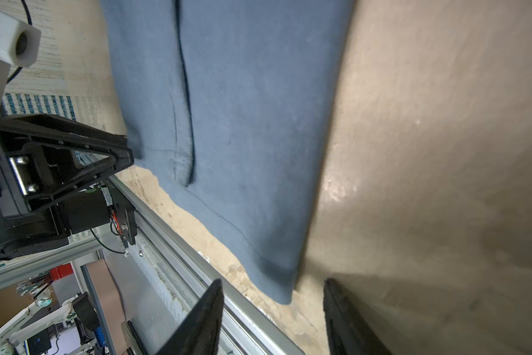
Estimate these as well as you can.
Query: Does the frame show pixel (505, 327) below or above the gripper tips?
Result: Below
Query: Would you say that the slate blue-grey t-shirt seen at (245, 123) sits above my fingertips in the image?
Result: Yes
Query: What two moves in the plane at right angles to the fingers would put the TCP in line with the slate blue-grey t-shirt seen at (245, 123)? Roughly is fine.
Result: 12 mm to the left / 66 mm up
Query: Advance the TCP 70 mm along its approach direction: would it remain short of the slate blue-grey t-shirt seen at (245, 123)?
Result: No
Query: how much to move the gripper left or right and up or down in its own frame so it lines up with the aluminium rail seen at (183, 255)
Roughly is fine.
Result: 93 mm to the left / 76 mm down
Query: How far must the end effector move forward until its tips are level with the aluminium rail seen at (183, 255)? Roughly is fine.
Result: 90 mm
